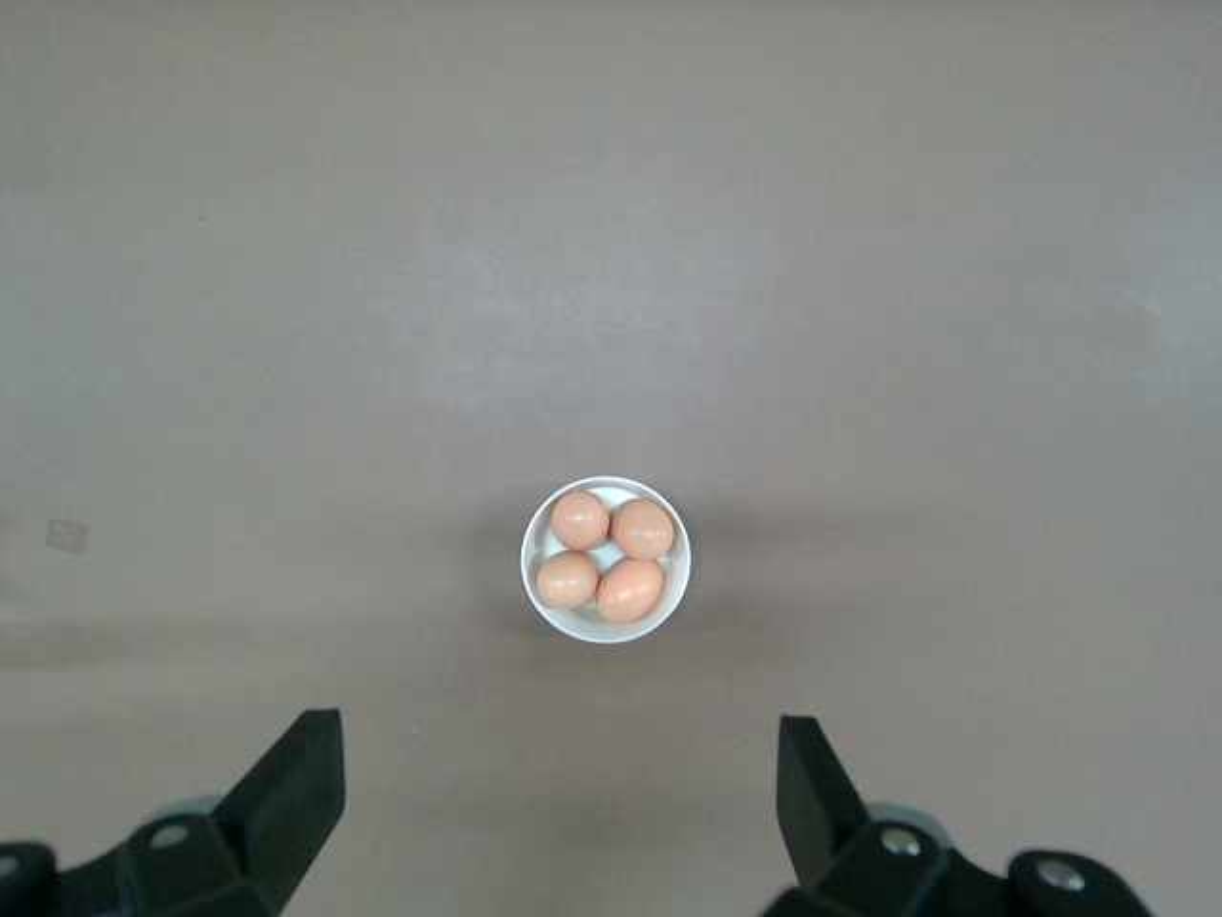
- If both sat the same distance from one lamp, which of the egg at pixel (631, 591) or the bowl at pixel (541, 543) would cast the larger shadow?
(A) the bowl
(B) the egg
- A
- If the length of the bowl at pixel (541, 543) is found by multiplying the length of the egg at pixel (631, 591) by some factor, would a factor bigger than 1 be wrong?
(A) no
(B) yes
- A
